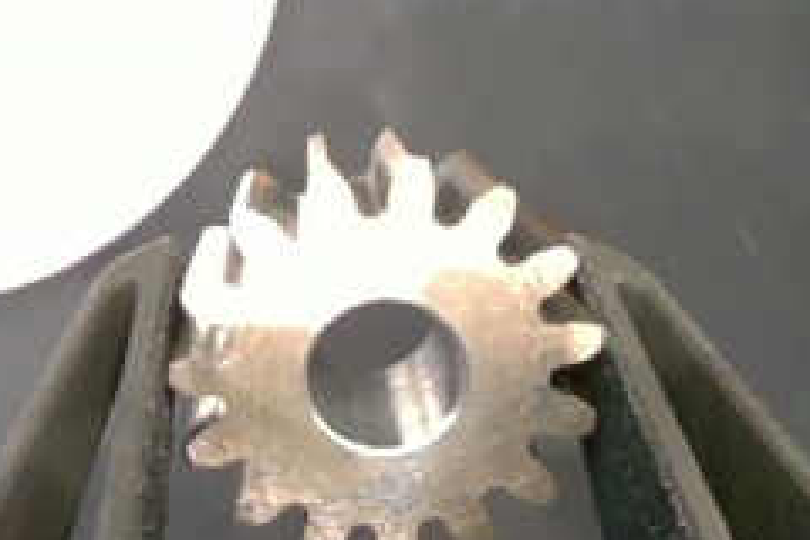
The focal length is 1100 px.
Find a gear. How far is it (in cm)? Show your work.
Position in the image: (372, 440)
Edge pixels: (200, 246), (530, 444)
Size in the image = sqrt((530 - 200)^2 + (444 - 246)^2) = 385 px
Real size ≈ 3.7 cm
Distance = focal length * real size / size in the image = 1100 * 3.7 / 385 = 10.6 cm
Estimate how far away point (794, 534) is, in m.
0.085
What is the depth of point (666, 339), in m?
0.100
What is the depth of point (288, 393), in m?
0.106
